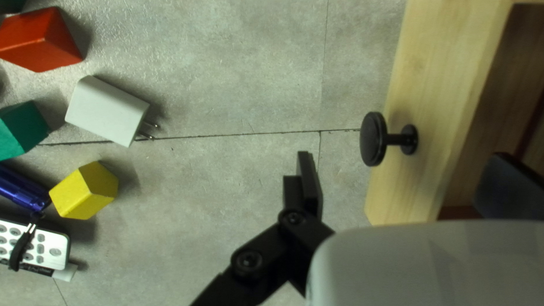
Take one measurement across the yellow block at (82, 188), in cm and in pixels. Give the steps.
Physical size: about 4.1 cm
Edge pixels: (70, 173), (99, 210)
Size in pixels = sqrt((99 - 70)^2 + (210 - 173)^2) = 47 px
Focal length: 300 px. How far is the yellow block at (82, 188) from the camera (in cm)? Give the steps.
Distance from the camera = focal length * physical size / size in pixels = 300 * 4.1 / 47 = 26.2 cm
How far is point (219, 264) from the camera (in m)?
0.37
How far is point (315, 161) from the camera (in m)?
0.31
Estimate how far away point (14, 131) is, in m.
0.23
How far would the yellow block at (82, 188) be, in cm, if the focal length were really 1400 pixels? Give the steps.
Distance from the camera = focal length * physical size / size in pixels = 1400 * 4.1 / 47 = 122.1 cm
